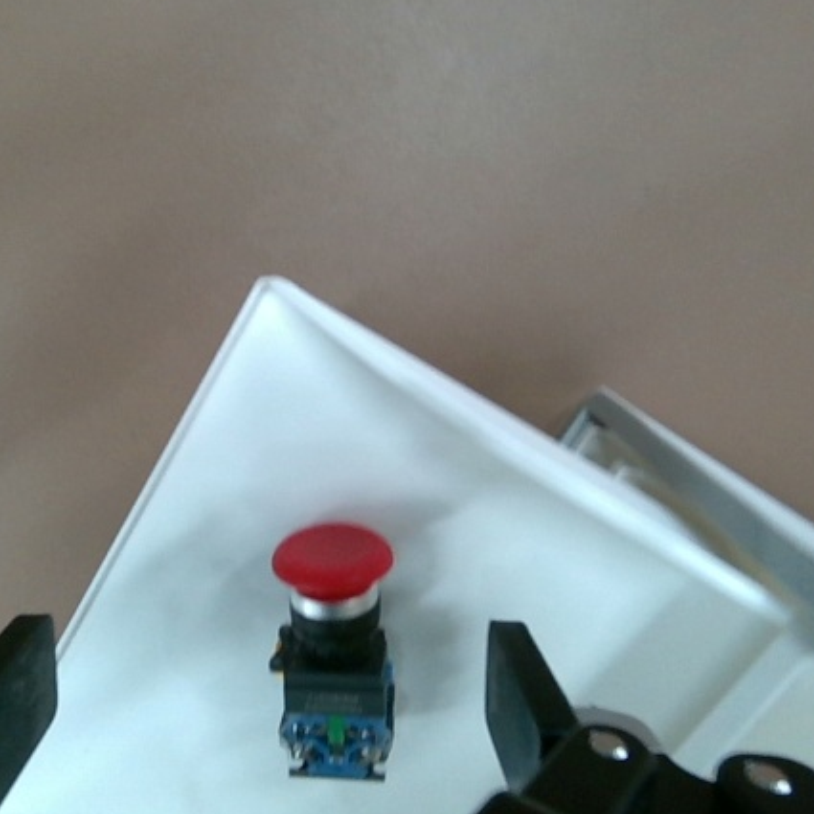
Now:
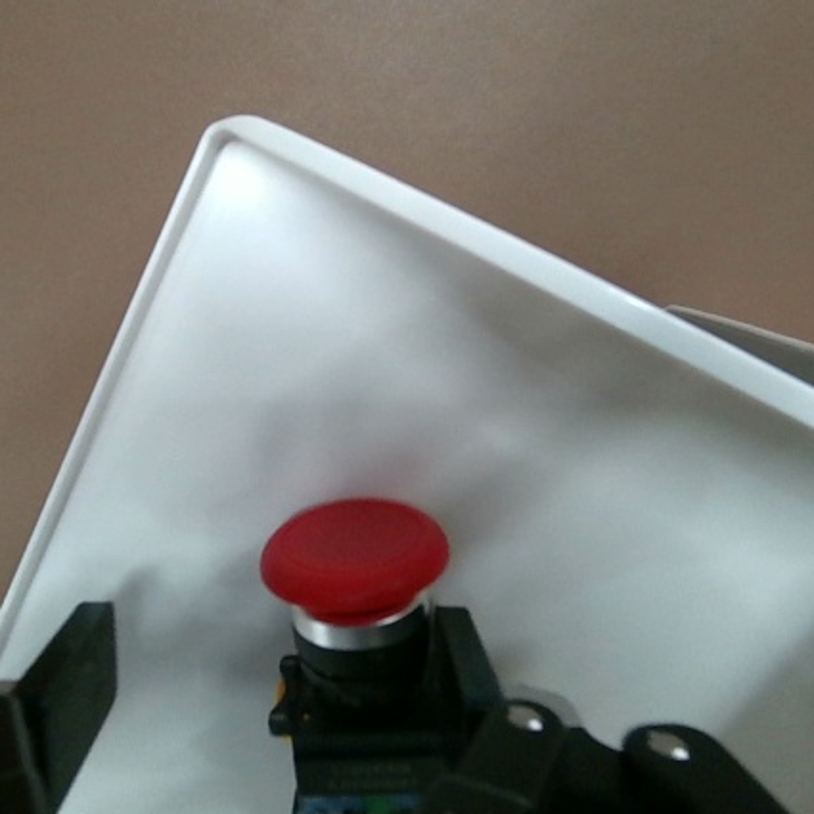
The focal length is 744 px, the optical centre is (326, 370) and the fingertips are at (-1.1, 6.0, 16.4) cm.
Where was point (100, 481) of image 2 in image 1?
[165, 503]
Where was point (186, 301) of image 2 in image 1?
[231, 393]
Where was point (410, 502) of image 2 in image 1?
[376, 532]
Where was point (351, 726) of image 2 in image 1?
[322, 669]
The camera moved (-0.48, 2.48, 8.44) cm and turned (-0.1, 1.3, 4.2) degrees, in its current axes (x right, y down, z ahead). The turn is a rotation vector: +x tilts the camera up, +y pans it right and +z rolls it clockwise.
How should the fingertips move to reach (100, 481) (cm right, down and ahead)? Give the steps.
Match in image 1: (165, 503)
Lens distortion: small
Without the rotation = (165, 503) rotated by (0.1, -1.3, -4.2) degrees = (158, 514)
Parallax in x = 158 - 100 = 58 px
Pixels from centre = 158 - 326 = -168 px
Depth = (focal length * move right - pixels from centre * move ahead) / parallax = (744 * (-0.48) - (-168) * 8.44) / 58 = (-357.12 - (-1417.92)) / 58 = 1060.8 / 58 = 18.3 cm
Right of the camera = (x - centre x) * depth / focal length = (100 - 326) * 18.3 / 744 = -5.6 cm
Down from the camera = (y - centre y) * depth / focal length = (481 - 370) * 18.3 / 744 = 2.7 cm
Offset = (right, down, depth) - fingertips = (-5.6, 2.7, 18.3) - (-1.1, 6.0, 16.4) = (-4.5, -3.3, 1.9) cm
Between the fingers? no
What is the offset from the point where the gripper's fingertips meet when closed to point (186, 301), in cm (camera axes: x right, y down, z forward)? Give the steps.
Match in image 1: (231, 393)
Lens distortion: small
Without the rotation = (231, 393) rotated by (0.1, -1.3, -4.2) degrees = (216, 399)
Parallax in y = 399 - 301 = 98 px
Pixels from centre = 399 - 370 = 29 px
Depth = (focal length * move down - pixels from centre * move ahead) / parallax = (744 * 2.48 - 29 * 8.44) / 98 = (1845.12 - 244.76) / 98 = 1600.36 / 98 = 16.3 cm
Right of the camera = (x - centre x) * depth / focal length = (186 - 326) * 16.3 / 744 = -3.1 cm
Down from the camera = (y - centre y) * depth / focal length = (301 - 370) * 16.3 / 744 = -1.5 cm
Offset = (right, down, depth) - fingertips = (-3.1, -1.5, 16.3) - (-1.1, 6.0, 16.4) = (-2.0, -7.5, -0.1) cm
Between the fingers? no
